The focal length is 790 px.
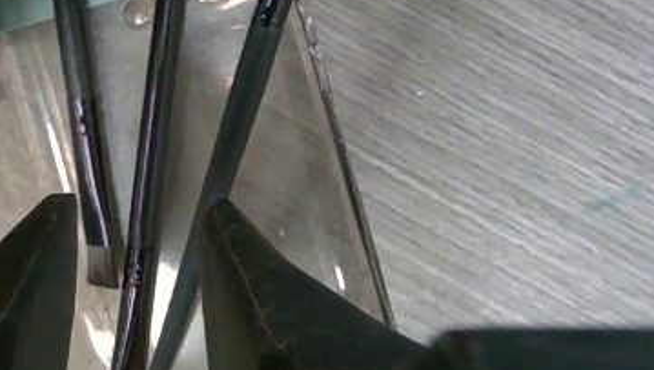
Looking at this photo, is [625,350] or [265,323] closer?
[625,350]

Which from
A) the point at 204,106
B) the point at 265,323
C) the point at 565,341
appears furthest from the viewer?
the point at 204,106

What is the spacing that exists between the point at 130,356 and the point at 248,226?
0.10 meters

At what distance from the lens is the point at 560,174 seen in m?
0.21

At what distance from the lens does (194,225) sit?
0.680ft

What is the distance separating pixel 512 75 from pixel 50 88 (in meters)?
0.12

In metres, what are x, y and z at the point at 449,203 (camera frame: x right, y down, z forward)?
(0.029, 0.004, 0.210)

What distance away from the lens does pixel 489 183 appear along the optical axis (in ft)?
0.69

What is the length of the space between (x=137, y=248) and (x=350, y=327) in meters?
0.13

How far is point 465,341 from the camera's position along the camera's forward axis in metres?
0.04

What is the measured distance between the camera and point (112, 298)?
0.692ft

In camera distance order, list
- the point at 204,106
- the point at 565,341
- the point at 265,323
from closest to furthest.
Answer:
the point at 565,341, the point at 265,323, the point at 204,106

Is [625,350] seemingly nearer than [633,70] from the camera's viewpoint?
Yes

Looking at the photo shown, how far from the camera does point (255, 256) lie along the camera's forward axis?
10.9cm

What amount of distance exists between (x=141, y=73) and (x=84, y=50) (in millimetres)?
16

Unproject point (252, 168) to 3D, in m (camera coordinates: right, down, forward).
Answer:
(-0.020, -0.004, 0.206)

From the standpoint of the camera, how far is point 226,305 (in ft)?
0.32

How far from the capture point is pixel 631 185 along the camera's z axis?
0.21 meters

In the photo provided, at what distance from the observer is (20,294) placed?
8.9cm

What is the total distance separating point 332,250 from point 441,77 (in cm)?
5.2

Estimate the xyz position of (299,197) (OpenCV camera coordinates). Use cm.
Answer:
(-0.8, 0.3, 20.8)
